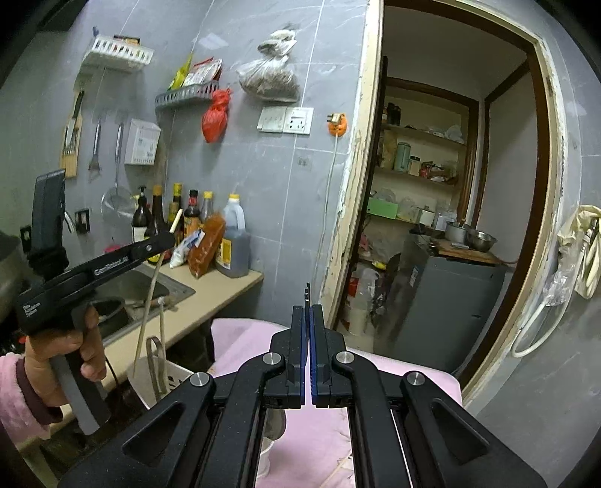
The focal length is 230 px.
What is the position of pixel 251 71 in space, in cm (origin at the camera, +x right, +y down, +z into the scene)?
(-14.6, -53.0, 50.5)

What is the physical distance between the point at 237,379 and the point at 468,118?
216.3 centimetres

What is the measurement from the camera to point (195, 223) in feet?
2.469

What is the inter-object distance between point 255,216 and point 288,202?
0.125 m

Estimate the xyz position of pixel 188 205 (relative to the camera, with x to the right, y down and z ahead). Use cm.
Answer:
(-43.9, -18.5, 80.4)

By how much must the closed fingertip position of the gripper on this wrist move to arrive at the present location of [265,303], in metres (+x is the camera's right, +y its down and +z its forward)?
(-0.133, 0.143, 0.675)

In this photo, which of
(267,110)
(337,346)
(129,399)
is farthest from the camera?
(267,110)

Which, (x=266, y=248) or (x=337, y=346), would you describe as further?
(x=266, y=248)

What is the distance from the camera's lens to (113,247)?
0.651 metres

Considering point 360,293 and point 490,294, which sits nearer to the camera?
point 490,294

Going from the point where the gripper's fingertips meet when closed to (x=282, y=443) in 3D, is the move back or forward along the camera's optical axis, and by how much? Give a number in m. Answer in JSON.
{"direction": "forward", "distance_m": 0.123}

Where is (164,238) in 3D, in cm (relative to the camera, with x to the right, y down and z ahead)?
(-13.9, -1.5, 20.3)

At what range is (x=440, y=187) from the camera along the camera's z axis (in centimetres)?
164.6

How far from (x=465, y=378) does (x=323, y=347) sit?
1070 millimetres

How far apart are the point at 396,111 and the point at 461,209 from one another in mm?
947

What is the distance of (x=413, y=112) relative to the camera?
4.982 feet

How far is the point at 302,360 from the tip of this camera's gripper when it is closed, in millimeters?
49

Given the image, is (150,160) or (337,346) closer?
(337,346)

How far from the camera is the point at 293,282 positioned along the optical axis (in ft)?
2.451

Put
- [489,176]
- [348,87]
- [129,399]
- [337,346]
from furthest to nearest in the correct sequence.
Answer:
[489,176] > [348,87] > [129,399] > [337,346]

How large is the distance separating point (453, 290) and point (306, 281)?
0.724 m

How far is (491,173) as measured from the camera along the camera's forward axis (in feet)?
3.738

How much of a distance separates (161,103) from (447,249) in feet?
4.544

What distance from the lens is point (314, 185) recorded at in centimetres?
64.4

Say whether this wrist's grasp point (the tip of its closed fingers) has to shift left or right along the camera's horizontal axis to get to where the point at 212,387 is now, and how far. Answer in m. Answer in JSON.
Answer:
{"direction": "left", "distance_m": 0.031}

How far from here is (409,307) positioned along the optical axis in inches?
39.88

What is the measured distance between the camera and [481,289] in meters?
0.866
